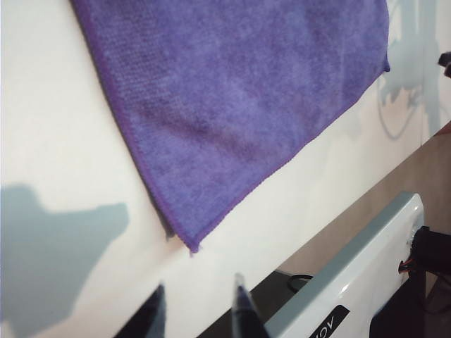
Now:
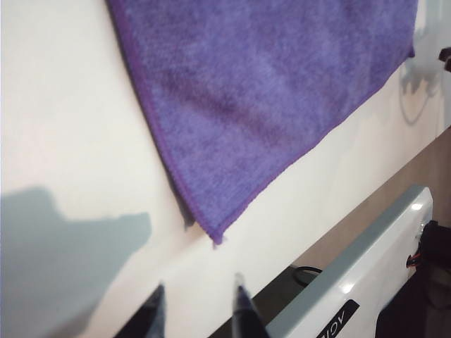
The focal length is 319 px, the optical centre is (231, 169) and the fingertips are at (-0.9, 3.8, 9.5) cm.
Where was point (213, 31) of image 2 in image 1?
[183, 64]
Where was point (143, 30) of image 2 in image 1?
[120, 68]
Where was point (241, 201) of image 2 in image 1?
[218, 213]
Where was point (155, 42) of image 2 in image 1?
[131, 78]
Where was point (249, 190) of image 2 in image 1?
[226, 202]
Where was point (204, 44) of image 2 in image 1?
[175, 77]
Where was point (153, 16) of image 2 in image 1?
[128, 56]
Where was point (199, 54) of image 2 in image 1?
[171, 86]
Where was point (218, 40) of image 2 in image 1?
[189, 72]
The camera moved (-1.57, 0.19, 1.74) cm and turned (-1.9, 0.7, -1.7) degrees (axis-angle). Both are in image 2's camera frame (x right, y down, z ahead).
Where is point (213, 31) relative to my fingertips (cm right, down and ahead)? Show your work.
In image 1: (183, 64)
Lens distortion: small
Without the rotation = (183, 64) rotated by (1.9, -0.7, 1.7) degrees = (182, 50)
Disparity in x = 182 - 213 = -31 px
Pixels from centre = 182 - 231 = -49 px
Depth = (focal length × move right - pixels from centre × move ahead) / disparity = (319 × (-1.57) - (-49) × 1.74) / (-31) = (-500.83 - (-85.26)) / (-31) = -415.57 / (-31) = 13.4 cm
Right of the camera = (x - centre x) × depth / focal length = (213 - 231) × 13.4 / 319 = -0.8 cm
Down from the camera = (y - centre y) × depth / focal length = (31 - 169) × 13.4 / 319 = -5.8 cm
Offset = (right, down, depth) - fingertips = (-0.8, -5.8, 13.4) - (-0.9, 3.8, 9.5) = (0.1, -9.6, 3.9) cm
Between the fingers? no
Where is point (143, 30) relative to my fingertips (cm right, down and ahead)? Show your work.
In image 1: (120, 68)
Lens distortion: small
Without the rotation = (120, 68) rotated by (1.9, -0.7, 1.7) degrees = (118, 52)
Disparity in x = 118 - 143 = -25 px
Pixels from centre = 118 - 231 = -113 px
Depth = (focal length × move right - pixels from centre × move ahead) / disparity = (319 × (-1.57) - (-113) × 1.74) / (-25) = (-500.83 - (-196.62)) / (-25) = -304.21 / (-25) = 12.2 cm
Right of the camera = (x - centre x) × depth / focal length = (143 - 231) × 12.2 / 319 = -3.4 cm
Down from the camera = (y - centre y) × depth / focal length = (30 - 169) × 12.2 / 319 = -5.3 cm
Offset = (right, down, depth) - fingertips = (-3.4, -5.3, 12.2) - (-0.9, 3.8, 9.5) = (-2.5, -9.1, 2.7) cm
Between the fingers? no
